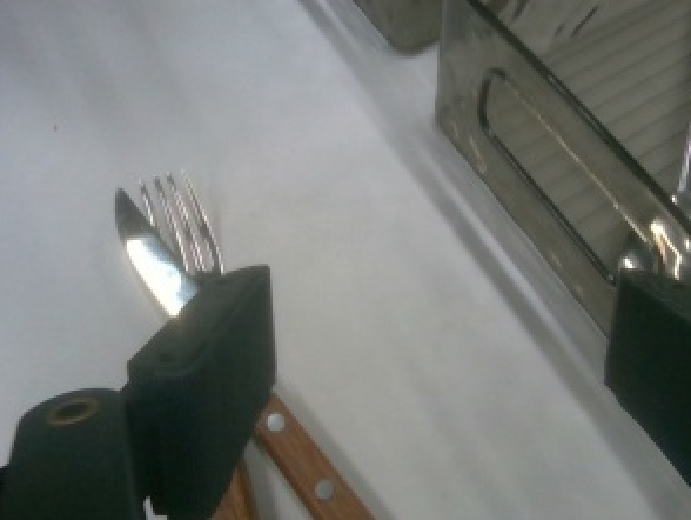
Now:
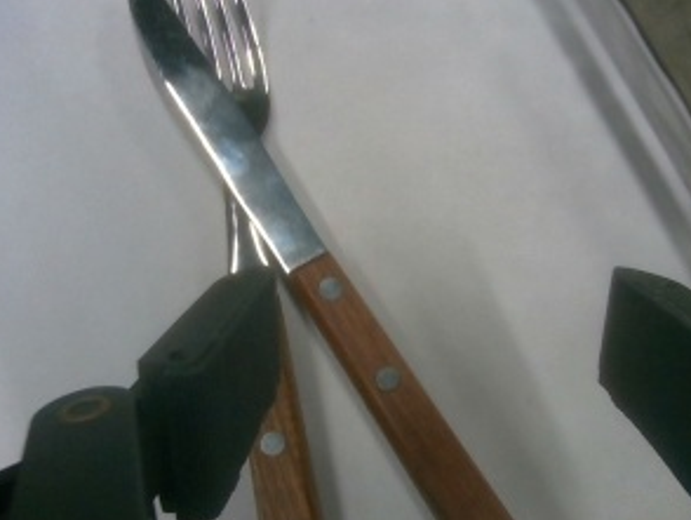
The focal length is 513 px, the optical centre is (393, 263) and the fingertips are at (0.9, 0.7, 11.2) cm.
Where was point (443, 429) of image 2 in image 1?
out of view
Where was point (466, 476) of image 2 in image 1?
out of view
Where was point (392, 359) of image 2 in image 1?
[329, 474]
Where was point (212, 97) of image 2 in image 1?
[180, 285]
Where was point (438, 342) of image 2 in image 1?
[367, 455]
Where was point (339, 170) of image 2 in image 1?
[280, 326]
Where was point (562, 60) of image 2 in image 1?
[443, 223]
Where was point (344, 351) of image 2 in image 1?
[290, 472]
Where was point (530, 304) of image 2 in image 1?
[438, 416]
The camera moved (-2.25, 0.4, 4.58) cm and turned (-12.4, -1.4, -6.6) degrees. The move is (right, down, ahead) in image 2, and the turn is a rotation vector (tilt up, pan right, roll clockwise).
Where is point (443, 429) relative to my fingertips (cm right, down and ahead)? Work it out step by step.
Same point in image 1: out of view, so can't triangulate
Estimated depth ~ 12.7 cm
Right of the camera = (x - centre x) * depth / focal length = (443 - 393) * 12.7 / 513 = 1.2 cm
Down from the camera = (y - centre y) * depth / focal length = (429 - 263) * 12.7 / 513 = 4.1 cm
Offset = (right, down, depth) - fingertips = (1.2, 4.1, 12.7) - (0.9, 0.7, 11.2) = (0.3, 3.4, 1.5) cm
Between the fingers? no
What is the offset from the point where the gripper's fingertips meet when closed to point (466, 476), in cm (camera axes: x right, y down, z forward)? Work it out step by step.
Same point in image 1: out of view, so can't triangulate
Estimated depth ~ 12.3 cm
Right of the camera = (x - centre x) * depth / focal length = (466 - 393) * 12.3 / 513 = 1.8 cm
Down from the camera = (y - centre y) * depth / focal length = (476 - 263) * 12.3 / 513 = 5.1 cm
Offset = (right, down, depth) - fingertips = (1.8, 5.1, 12.3) - (0.9, 0.7, 11.2) = (0.9, 4.4, 1.1) cm
Between the fingers? no
